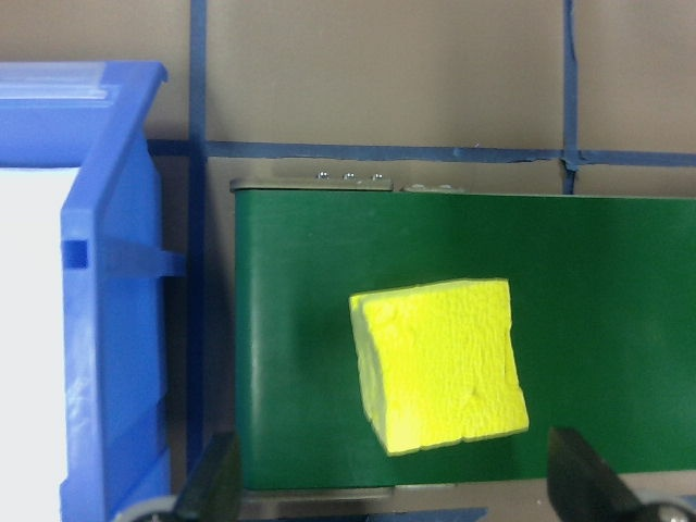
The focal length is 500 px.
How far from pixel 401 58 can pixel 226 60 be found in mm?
111

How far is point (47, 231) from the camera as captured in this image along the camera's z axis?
27.3 cm

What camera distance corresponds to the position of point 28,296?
272 millimetres

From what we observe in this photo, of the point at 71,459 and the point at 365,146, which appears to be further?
the point at 365,146

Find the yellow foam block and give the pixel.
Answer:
(440, 364)

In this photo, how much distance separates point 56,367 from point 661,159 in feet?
1.30

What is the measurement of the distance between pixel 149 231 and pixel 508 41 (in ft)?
0.84

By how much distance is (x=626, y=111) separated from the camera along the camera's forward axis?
338mm

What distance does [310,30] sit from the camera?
0.32m

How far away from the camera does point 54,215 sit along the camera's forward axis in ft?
0.90

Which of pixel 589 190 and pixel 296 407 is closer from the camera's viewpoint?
pixel 296 407

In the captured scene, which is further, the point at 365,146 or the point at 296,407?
the point at 365,146

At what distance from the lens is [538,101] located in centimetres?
33.2

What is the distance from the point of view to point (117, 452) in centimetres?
20.2

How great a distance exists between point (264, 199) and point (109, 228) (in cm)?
7.4

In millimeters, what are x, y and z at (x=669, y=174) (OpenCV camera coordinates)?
(215, -59, 340)

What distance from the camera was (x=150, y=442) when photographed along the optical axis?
261 millimetres

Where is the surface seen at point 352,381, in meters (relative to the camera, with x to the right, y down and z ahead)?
(0.000, 0.060, 0.250)
